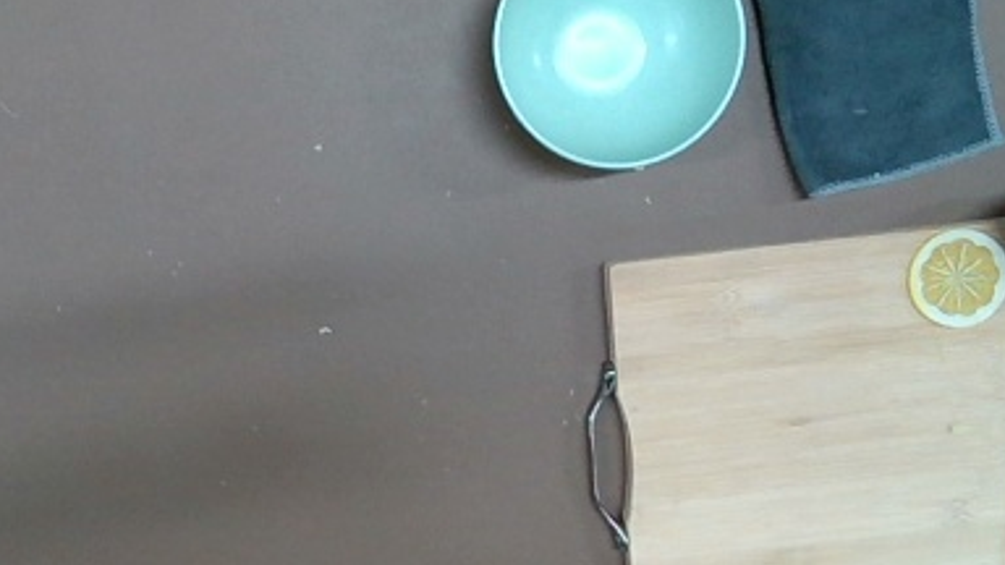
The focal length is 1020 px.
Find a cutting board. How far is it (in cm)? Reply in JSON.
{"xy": [823, 435], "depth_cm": 60.5}
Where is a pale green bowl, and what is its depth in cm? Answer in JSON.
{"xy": [618, 22], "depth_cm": 57.1}
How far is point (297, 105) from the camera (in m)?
0.587
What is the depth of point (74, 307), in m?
0.602
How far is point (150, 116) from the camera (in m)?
0.588
